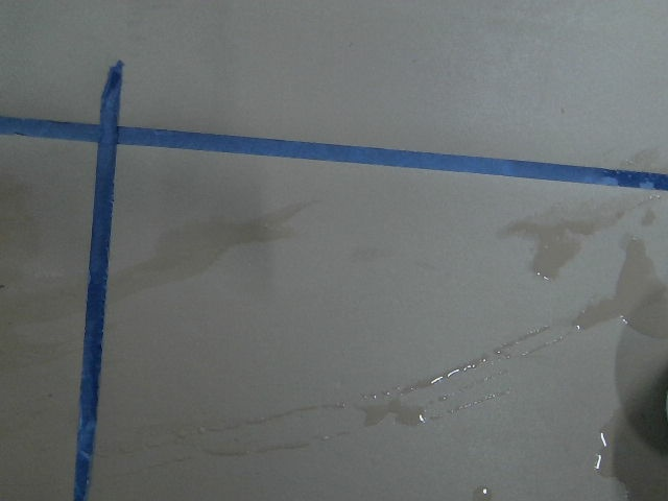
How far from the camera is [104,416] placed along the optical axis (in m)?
0.273

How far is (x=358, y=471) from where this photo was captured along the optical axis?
0.942 ft

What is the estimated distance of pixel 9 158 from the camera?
0.880 feet

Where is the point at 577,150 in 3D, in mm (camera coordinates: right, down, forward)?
(151, -64, 302)

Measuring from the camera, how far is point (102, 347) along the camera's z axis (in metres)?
0.273

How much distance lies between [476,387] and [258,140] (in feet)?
0.646

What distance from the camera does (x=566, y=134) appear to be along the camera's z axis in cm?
30.1

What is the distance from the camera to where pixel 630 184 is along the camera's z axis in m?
0.305

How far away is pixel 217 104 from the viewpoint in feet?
0.918

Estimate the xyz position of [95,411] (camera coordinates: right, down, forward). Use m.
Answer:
(-0.134, 0.089, 0.272)

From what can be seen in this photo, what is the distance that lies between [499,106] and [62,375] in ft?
0.981

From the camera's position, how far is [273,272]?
0.283 meters

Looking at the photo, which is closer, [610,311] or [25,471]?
[25,471]

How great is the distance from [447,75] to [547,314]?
0.158 metres

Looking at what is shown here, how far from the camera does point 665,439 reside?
307mm

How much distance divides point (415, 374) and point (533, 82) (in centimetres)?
19.2

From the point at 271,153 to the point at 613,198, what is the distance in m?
0.214

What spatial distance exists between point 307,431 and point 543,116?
238 millimetres

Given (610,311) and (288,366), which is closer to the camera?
(288,366)

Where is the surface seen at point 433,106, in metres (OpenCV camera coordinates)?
(0.060, -0.088, 0.293)

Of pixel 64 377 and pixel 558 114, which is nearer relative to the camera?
pixel 64 377
